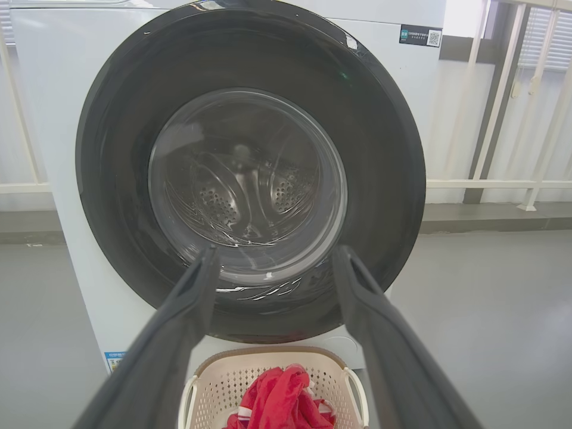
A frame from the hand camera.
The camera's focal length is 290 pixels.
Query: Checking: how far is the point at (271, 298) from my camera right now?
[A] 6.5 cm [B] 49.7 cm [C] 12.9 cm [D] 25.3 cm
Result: B
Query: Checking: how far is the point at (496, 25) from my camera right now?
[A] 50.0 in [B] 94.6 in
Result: A
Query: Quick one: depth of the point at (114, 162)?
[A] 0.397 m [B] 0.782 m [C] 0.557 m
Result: A
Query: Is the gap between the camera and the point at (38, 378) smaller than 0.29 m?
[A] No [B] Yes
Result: A
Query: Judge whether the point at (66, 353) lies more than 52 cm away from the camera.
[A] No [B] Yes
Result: B
